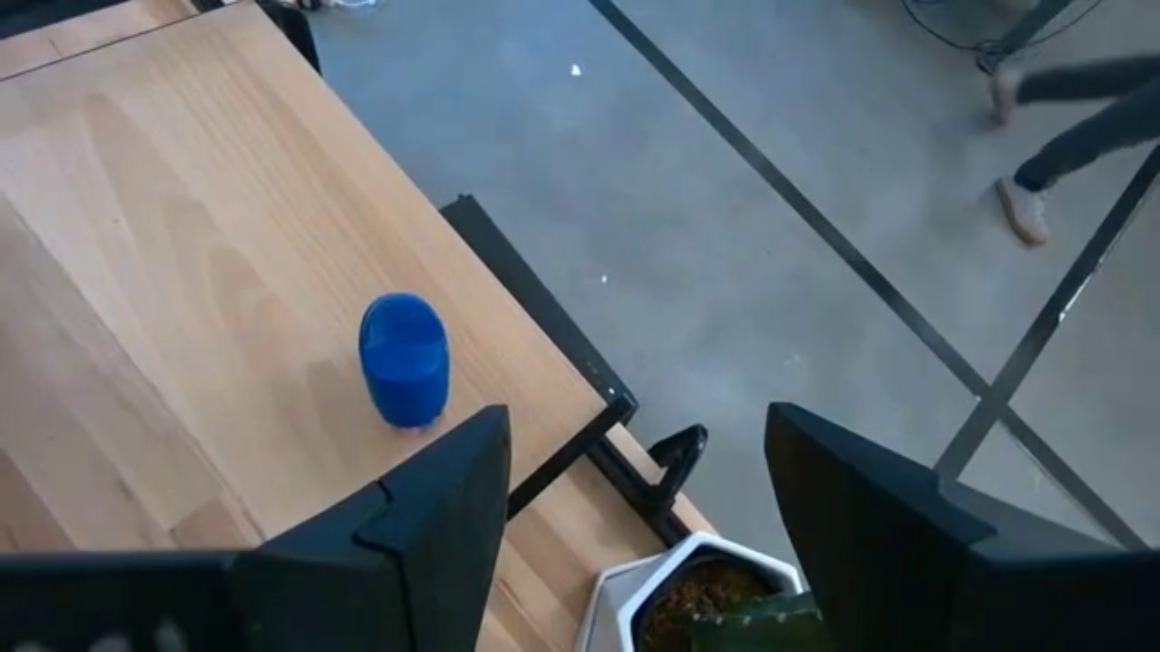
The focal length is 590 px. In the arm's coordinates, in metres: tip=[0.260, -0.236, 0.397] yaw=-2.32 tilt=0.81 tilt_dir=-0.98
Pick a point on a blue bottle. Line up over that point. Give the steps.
Blue bottle: pixel (405, 354)
Spot straight below the gripper: (502, 537)
Error right in the picture ≈ -0.060 m
Error up in the picture ≈ 0.073 m
Picture right, in the arm's axes = (cos(yaw), sin(yaw)) = (cos(-2.32), sin(-2.32)) = (-0.681, -0.732)
Picture up, in the arm's axes = (-sin(yaw), cos(yaw)) = (0.732, -0.681)
Move = error right * picture right + error up * picture up = -0.060 * (-0.681, -0.732) + 0.073 * (0.732, -0.681) = (0.094, -0.006) m
New position = tip + move = (0.260, -0.236) + (0.094, -0.006) = (0.354, -0.242) m
Length of the move = sqrt(0.094^2 + (-0.006)^2) = 0.094 m
Lined up before the move (within 0.02 m)? 0.094 >= 0.02, so no
